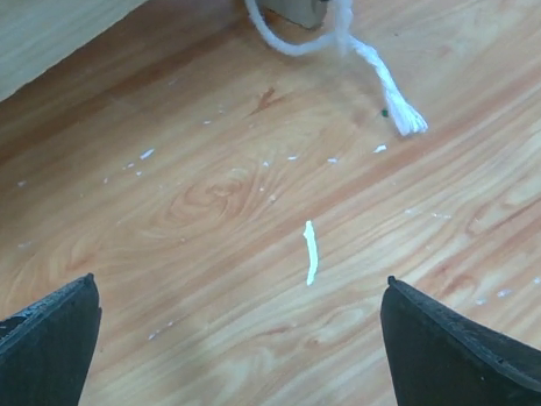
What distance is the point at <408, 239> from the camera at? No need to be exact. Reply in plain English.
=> The point at <408, 239> sits 24 centimetres from the camera.
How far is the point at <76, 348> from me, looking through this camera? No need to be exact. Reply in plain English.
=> Judging by eye, the point at <76, 348> is 12 centimetres from the camera.
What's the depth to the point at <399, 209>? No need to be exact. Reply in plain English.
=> Measured from the camera, the point at <399, 209> is 25 centimetres away.
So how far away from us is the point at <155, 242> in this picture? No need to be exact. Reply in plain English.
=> In this image, the depth of the point at <155, 242> is roughly 24 centimetres.
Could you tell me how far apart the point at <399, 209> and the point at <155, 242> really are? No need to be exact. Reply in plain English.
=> The actual distance between the point at <399, 209> and the point at <155, 242> is close to 12 centimetres.
